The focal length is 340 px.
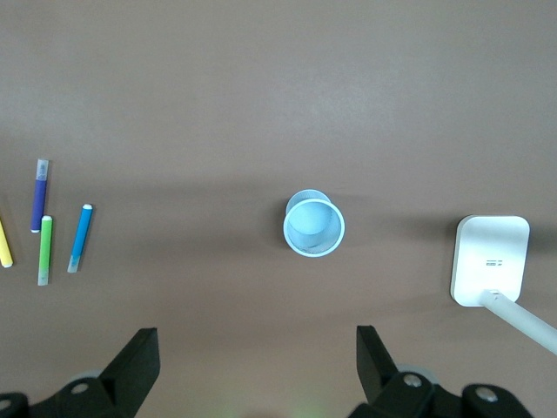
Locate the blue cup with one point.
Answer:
(313, 223)

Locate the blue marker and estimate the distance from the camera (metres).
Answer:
(80,238), 0.595 metres

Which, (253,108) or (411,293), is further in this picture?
(411,293)

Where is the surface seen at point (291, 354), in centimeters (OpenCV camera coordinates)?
(2.1, 28.0, 65.0)

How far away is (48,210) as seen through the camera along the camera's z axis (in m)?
0.597

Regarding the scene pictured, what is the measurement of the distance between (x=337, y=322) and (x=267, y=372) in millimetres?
171

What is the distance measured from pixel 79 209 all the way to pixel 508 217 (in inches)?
29.54

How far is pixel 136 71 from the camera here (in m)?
0.547

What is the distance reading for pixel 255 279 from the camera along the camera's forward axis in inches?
24.34

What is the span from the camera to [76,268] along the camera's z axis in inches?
24.28

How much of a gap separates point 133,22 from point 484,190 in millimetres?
645

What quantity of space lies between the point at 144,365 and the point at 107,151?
1.735ft

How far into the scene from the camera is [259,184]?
1.911ft

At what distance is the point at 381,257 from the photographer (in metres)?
0.606

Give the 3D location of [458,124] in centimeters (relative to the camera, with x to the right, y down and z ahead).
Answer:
(29.6, -14.2, 55.6)

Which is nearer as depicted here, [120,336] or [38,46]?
[38,46]

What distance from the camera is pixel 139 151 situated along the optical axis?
22.58 inches

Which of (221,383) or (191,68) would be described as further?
(221,383)

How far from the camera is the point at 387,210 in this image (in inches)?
23.15
